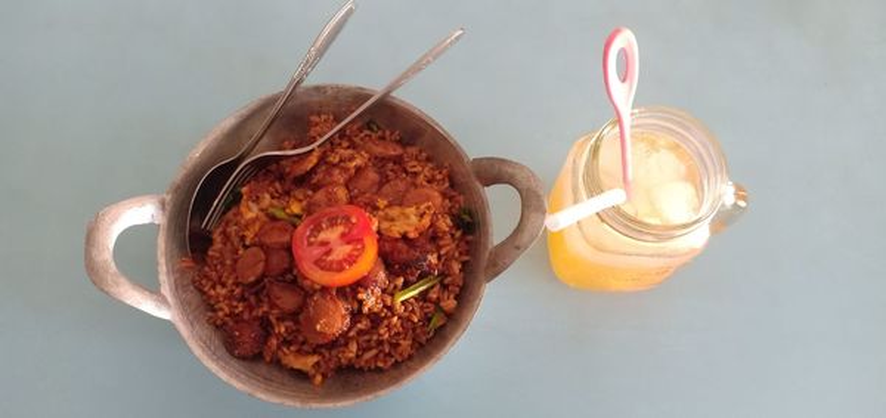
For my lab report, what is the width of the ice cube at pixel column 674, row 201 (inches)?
Looks like 1.1 inches.

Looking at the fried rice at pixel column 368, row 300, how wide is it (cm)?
Just about 15.1 centimeters.

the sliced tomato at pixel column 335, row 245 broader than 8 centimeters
no

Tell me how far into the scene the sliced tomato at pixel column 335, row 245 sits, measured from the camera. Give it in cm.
It's about 60.0 centimeters away.

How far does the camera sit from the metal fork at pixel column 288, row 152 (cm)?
The camera is 63.7 centimeters from the metal fork at pixel column 288, row 152.

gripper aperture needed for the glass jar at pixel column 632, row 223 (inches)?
I'd put it at 3.5 inches.

